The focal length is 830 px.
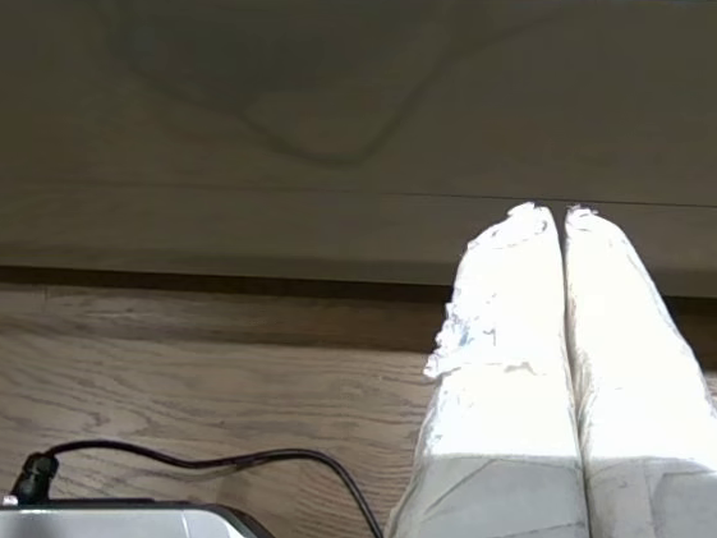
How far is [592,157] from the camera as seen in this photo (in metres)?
0.494

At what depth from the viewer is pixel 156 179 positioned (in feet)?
2.024

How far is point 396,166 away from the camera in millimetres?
545

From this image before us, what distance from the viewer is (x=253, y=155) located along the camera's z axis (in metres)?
0.553

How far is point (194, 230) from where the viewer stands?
2.416ft

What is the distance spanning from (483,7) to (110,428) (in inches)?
28.46

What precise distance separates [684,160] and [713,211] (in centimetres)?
9.6

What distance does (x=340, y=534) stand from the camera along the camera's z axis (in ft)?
2.851

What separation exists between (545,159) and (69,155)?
1.044 feet

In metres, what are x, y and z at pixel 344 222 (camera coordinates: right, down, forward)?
(-0.008, -0.036, 0.667)

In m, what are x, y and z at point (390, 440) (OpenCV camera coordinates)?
(0.038, 0.184, 0.888)

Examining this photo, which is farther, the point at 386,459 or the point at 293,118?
the point at 386,459

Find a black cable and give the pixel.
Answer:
(201, 460)

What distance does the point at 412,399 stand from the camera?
895 millimetres

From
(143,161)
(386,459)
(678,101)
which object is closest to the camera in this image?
(678,101)

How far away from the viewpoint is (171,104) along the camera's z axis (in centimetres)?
49.5

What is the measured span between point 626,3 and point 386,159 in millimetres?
221

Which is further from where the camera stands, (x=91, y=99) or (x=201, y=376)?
(x=201, y=376)
